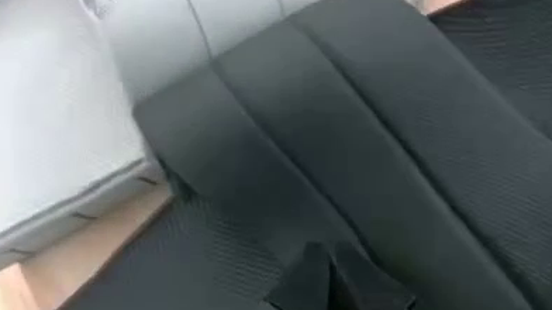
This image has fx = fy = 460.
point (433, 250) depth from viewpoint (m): 0.100
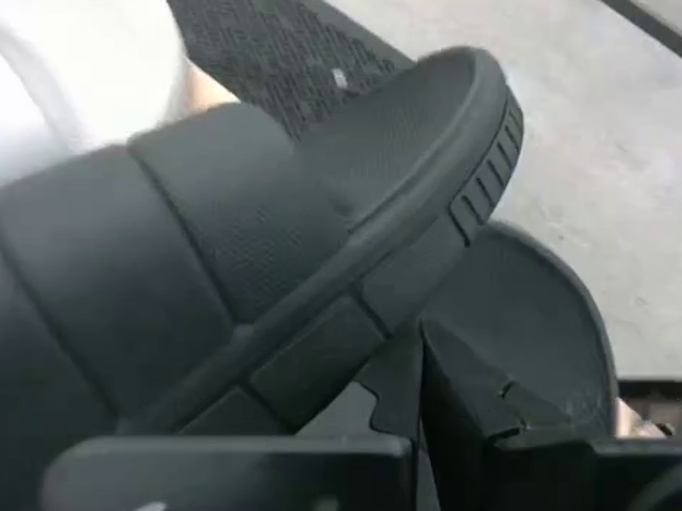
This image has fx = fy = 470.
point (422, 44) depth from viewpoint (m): 1.380
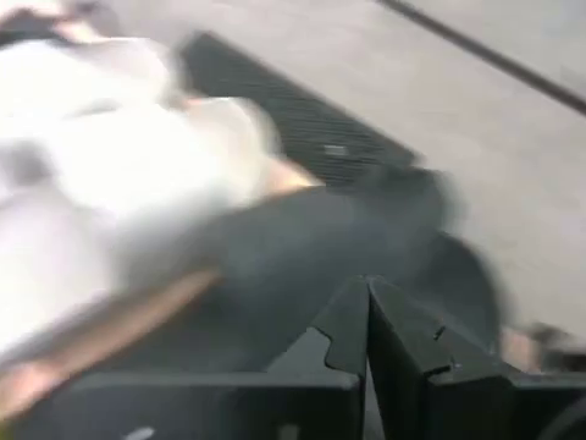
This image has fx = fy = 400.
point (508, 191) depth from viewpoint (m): 1.368
